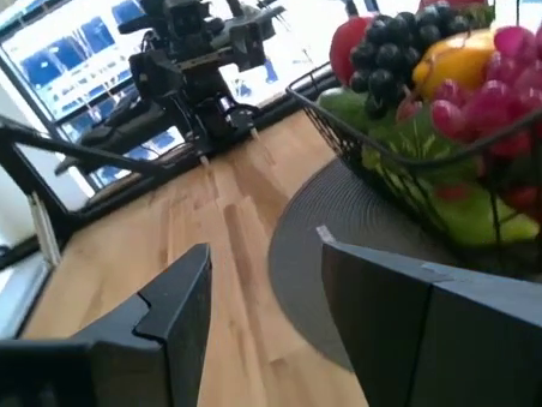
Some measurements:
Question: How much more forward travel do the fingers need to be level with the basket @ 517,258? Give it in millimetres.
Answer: about 134 millimetres

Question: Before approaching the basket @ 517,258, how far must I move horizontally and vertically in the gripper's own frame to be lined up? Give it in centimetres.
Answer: right: 18.3 centimetres, down: 7.9 centimetres

